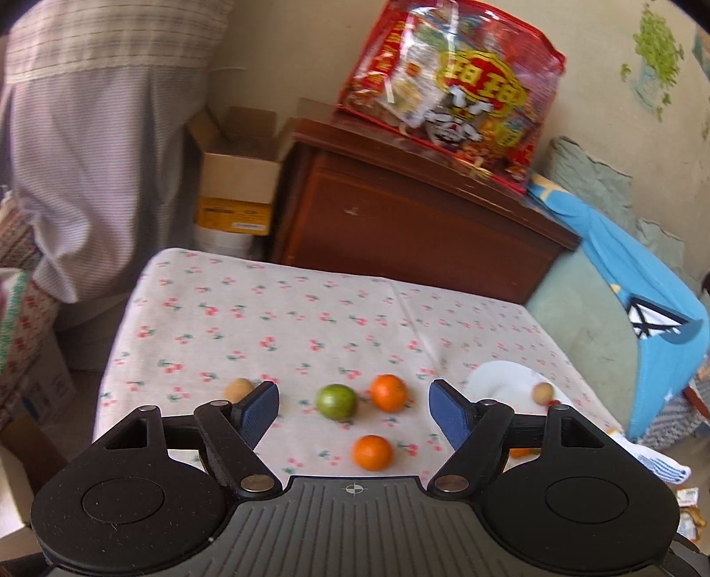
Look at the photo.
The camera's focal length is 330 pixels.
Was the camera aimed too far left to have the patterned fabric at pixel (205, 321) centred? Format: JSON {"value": "no"}
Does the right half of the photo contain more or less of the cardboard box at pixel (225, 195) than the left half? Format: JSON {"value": "less"}
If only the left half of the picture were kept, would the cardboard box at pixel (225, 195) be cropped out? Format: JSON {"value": "no"}
